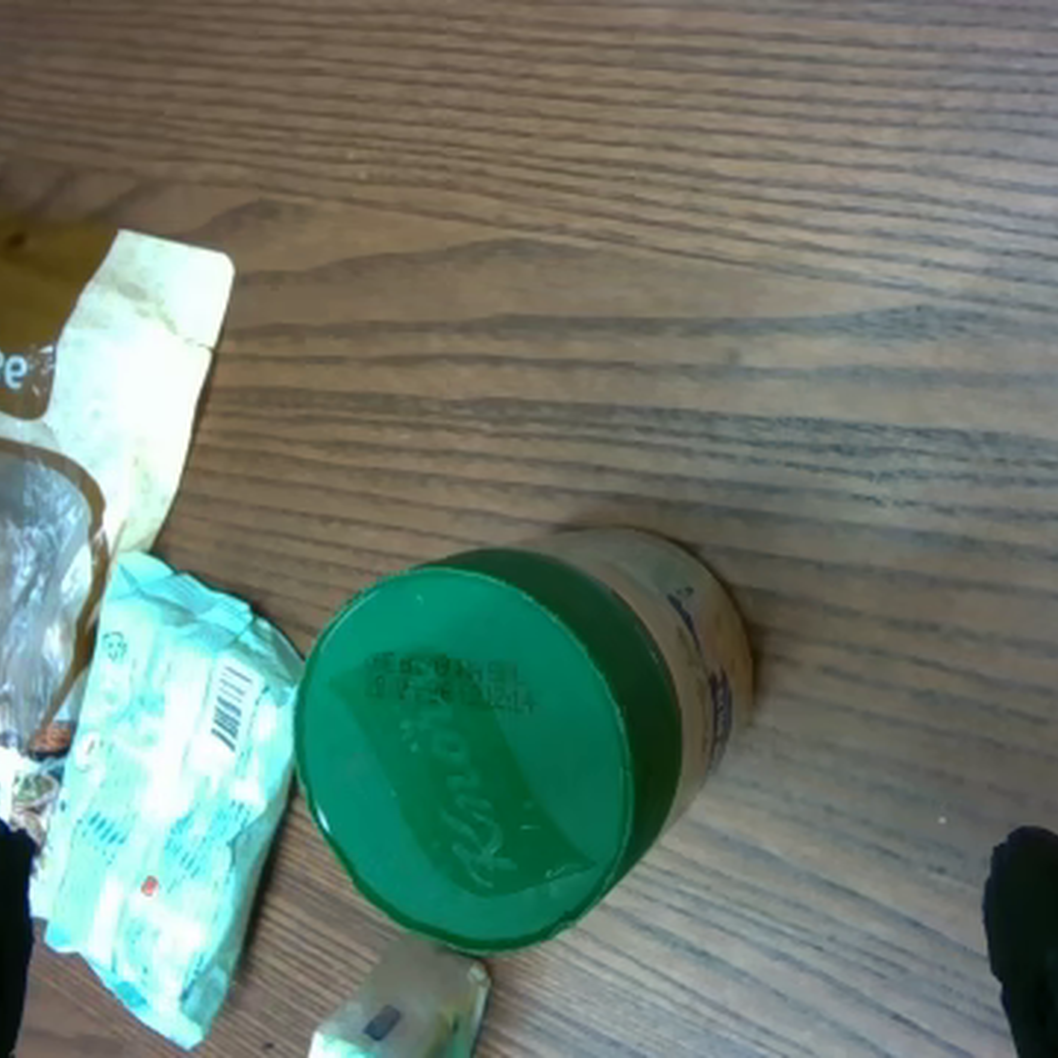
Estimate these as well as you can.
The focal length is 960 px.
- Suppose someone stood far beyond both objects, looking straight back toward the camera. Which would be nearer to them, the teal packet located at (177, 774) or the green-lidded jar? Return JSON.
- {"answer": "the teal packet"}
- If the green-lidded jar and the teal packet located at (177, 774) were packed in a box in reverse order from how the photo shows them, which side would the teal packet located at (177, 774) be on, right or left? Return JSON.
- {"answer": "right"}
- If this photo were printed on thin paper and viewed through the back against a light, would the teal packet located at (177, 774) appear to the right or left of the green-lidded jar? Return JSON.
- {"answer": "right"}
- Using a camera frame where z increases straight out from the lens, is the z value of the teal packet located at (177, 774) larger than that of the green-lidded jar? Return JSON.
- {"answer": "yes"}
